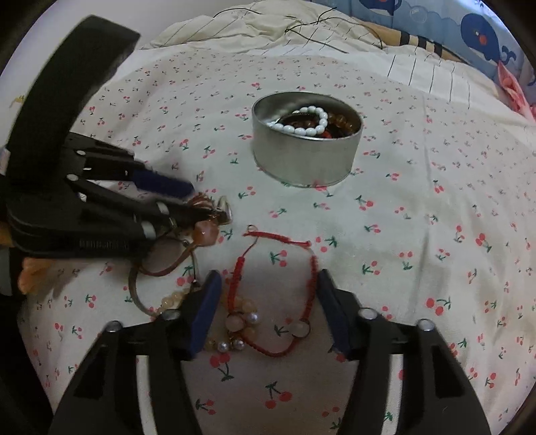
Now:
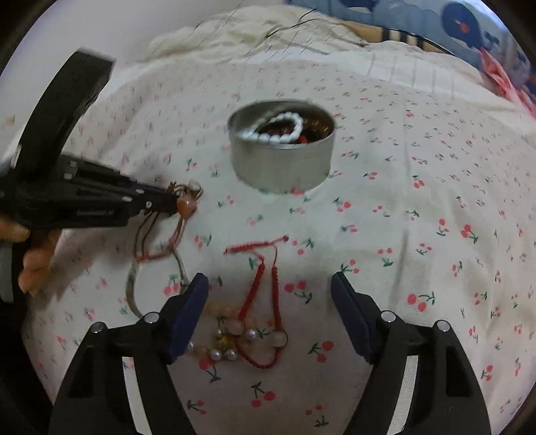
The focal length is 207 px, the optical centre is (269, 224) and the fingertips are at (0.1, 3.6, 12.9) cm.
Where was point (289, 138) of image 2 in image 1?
[314, 132]
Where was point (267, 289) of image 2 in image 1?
[288, 285]
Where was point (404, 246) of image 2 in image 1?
[424, 250]
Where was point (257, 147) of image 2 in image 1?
[280, 137]
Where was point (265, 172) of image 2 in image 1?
[288, 163]
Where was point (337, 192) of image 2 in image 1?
[359, 190]
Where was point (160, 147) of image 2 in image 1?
[176, 131]
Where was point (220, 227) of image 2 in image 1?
[240, 219]
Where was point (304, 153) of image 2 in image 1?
[328, 148]
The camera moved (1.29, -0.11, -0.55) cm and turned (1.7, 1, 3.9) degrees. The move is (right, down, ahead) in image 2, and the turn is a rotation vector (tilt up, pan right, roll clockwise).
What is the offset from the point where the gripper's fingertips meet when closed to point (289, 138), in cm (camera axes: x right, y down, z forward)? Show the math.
In image 1: (314, 132)
Lens distortion: too large to triangulate
Depth by eye: about 17.2 cm
Right of the camera: about 1.8 cm
Down from the camera: about -7.7 cm
From the fingertips = (right, down, depth) - fingertips = (1.8, -7.7, 17.2) - (0.1, 3.6, 12.9) = (1.7, -11.3, 4.3) cm
Would the fingertips close on that exact spot? no
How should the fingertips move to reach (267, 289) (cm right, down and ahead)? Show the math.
In image 1: (288, 285)
Lens distortion: small
Corrected for the turn = (288, 285) rotated by (-1.7, -1, -3.9) degrees = (289, 290)
Parallax in x = 289 - 267 = 22 px
Pixels from centre = 289 - 269 = 20 px
Depth = (focal length * move right - pixels from centre * move ahead) / parallax = (207 * 1.29 - 20 * (-0.55)) / 22 = (267.03 - (-11)) / 22 = 278.03 / 22 = 12.6 cm
Right of the camera = (x - centre x) * depth / focal length = (267 - 269) * 12.6 / 207 = -0.1 cm
Down from the camera = (y - centre y) * depth / focal length = (289 - 224) * 12.6 / 207 = 4.0 cm
From the fingertips = (right, down, depth) - fingertips = (-0.1, 4.0, 12.6) - (0.1, 3.6, 12.9) = (-0.2, 0.4, -0.3) cm
Would the fingertips close on that exact spot? yes
